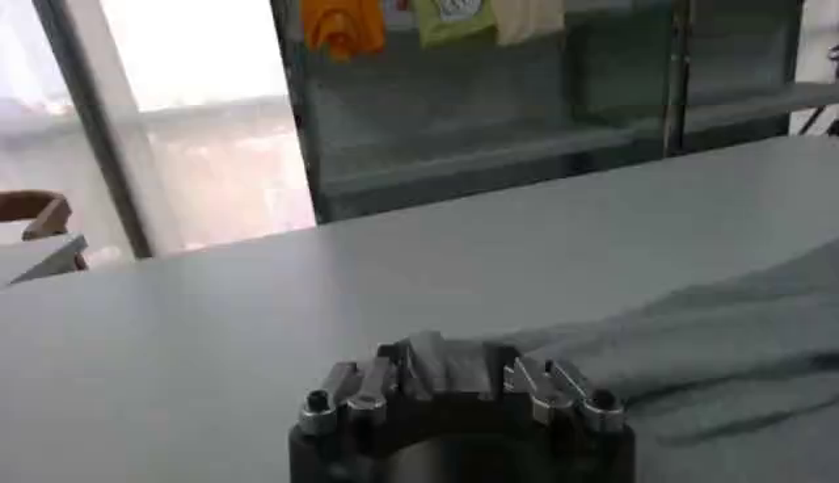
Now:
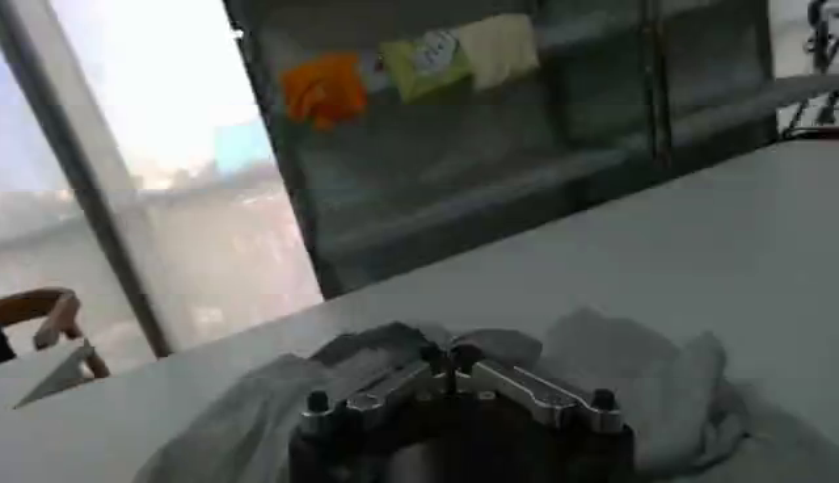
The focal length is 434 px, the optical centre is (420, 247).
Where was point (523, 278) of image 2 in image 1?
[520, 223]
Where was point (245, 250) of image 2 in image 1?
[242, 180]
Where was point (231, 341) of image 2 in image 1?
[227, 248]
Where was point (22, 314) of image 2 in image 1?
[9, 214]
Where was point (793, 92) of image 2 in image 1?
[812, 97]
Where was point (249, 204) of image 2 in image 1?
[252, 134]
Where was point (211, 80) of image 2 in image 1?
out of view
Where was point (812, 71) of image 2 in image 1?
[832, 79]
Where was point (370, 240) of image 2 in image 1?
[370, 183]
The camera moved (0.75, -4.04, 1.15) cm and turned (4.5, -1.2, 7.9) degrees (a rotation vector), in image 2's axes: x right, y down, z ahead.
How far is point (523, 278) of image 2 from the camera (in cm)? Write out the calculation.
Same point in image 1: (520, 223)
Lens distortion: small
Corrected for the turn = (520, 223) rotated by (-4.5, 1.2, -7.9) degrees = (527, 243)
Parallax in y = 243 − 278 = -35 px
Pixels from centre = 243 − 247 = -4 px
Depth = (focal length × move down − pixels from centre × move ahead) ÷ parallax = (434 × (-4.04) − (-4) × 1.15) ÷ (-35) = (-1753.36 − (-4.6)) ÷ (-35) = -1748.76 ÷ (-35) = 50.0 cm
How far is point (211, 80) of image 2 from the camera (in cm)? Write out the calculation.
Same point in image 1: out of view, so can't triangulate
Estimated depth ≈ 147.8 cm
